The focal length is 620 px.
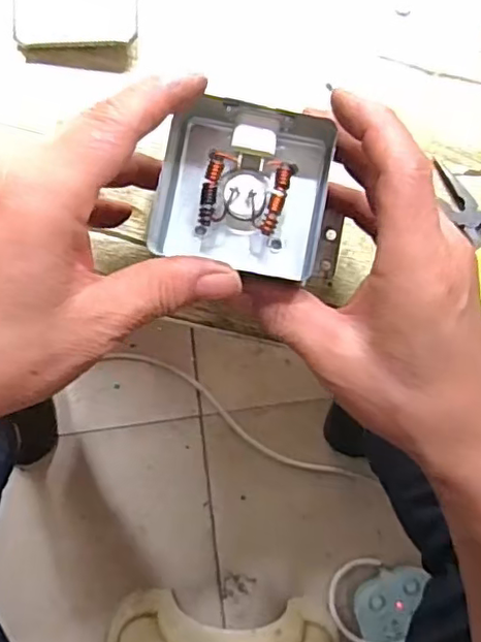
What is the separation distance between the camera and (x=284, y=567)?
859 millimetres

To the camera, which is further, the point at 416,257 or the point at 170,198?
the point at 170,198

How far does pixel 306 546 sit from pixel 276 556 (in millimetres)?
43

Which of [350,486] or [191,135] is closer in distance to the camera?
[191,135]

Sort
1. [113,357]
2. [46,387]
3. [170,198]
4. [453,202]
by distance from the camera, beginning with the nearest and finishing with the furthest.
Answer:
[46,387] < [170,198] < [453,202] < [113,357]

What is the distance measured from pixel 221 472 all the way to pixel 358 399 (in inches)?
24.39

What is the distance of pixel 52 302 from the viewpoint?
8.73 inches

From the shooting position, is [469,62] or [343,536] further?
[343,536]

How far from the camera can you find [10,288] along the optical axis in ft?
0.694

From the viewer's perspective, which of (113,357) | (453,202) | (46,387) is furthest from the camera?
(113,357)

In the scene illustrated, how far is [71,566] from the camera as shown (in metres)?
0.835

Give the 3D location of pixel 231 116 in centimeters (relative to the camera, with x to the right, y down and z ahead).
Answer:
(-0.4, -9.1, 27.0)

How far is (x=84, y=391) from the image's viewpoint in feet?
2.702

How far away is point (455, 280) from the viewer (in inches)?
9.48

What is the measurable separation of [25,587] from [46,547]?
6.6 centimetres

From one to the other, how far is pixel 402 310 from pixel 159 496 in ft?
2.216

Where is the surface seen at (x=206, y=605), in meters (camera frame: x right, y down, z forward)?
(-0.043, 0.376, 0.855)

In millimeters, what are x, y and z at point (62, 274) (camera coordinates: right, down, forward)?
(-63, -17, 225)

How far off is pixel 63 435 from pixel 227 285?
2.084 ft

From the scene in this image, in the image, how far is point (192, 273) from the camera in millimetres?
252

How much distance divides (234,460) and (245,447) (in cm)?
2.3

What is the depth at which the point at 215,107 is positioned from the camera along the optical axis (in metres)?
0.269

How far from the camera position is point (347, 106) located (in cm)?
24.5
